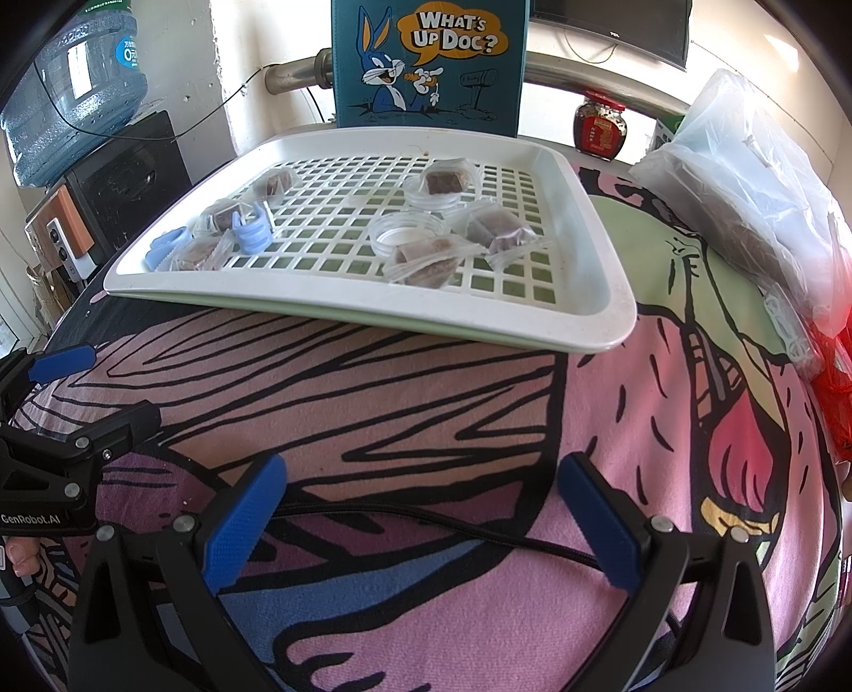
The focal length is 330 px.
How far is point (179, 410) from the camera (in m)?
0.122
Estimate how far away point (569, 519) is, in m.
0.097
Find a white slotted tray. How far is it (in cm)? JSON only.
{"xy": [566, 296], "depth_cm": 14.7}
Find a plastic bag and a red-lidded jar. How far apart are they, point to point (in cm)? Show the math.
Plastic bag: pixel (424, 263), depth ≈ 11.7 cm
Red-lidded jar: pixel (599, 121), depth ≈ 30.9 cm
Gap in the image plane ≈ 37.8 cm
Depth gap = 30.9 - 11.7 = 19.2 cm
Distance = √(gap in the image plane² + depth gap²) = √(37.8² + 19.2²) = 42.4 cm
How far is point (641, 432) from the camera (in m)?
0.114
